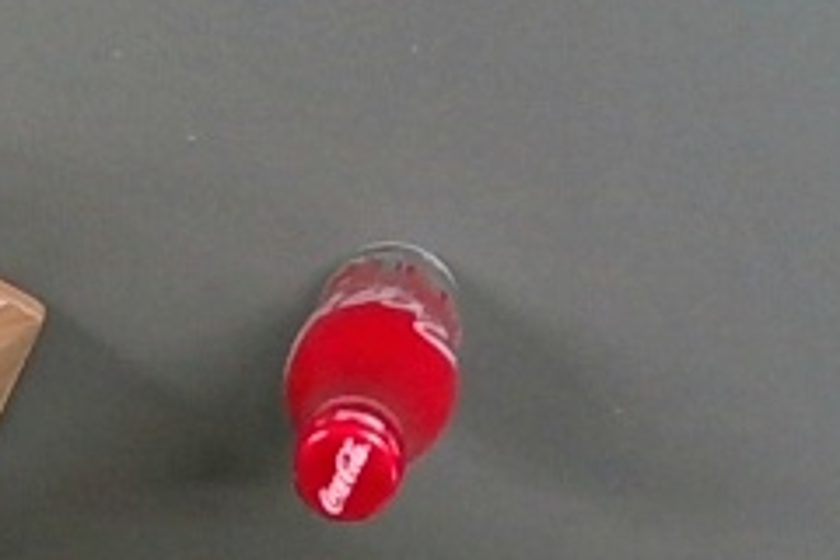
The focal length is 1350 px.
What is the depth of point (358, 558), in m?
0.545
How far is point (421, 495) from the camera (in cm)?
53.5
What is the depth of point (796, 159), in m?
0.491
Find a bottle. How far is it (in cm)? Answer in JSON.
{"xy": [376, 351], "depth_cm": 38.4}
